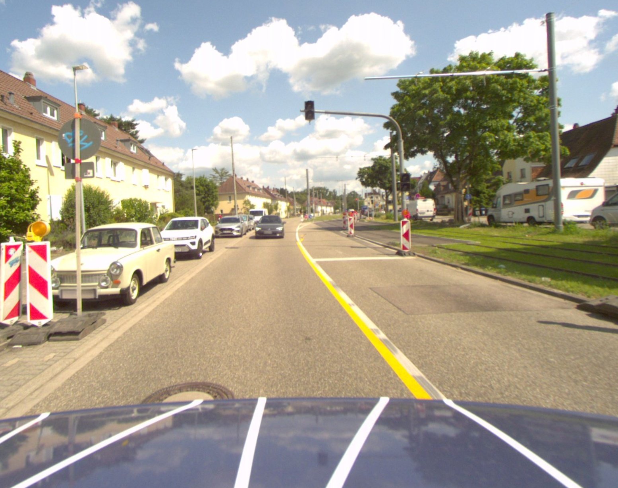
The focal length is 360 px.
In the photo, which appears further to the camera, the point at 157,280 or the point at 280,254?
the point at 280,254

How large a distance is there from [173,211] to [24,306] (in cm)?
3426

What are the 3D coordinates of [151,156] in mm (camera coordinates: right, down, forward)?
(-15998, -8758, 34025)

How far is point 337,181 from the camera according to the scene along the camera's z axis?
69721 mm

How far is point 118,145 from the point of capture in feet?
85.6

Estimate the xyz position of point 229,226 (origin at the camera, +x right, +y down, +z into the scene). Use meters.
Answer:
(-5.40, -1.16, 23.12)

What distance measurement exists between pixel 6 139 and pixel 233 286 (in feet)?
46.5

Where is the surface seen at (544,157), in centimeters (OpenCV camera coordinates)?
(1592, -612, 2702)

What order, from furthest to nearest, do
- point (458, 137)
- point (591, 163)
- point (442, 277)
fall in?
1. point (591, 163)
2. point (458, 137)
3. point (442, 277)

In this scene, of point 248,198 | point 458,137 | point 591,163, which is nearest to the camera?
point 458,137

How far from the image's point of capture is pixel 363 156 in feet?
131

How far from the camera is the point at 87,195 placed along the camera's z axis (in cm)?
1794

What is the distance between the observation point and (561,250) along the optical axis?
14119 millimetres

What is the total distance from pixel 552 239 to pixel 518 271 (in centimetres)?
896

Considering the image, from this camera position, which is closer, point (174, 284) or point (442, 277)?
point (174, 284)

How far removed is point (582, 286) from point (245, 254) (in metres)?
10.4

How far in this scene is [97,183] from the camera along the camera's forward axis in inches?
846

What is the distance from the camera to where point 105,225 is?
1815 centimetres

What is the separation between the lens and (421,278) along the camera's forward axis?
30.8 feet

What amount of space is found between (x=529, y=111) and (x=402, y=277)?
24780 millimetres

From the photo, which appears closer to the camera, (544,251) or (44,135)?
(544,251)

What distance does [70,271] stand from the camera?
5.51 meters

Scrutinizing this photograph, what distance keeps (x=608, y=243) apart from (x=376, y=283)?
1132 cm
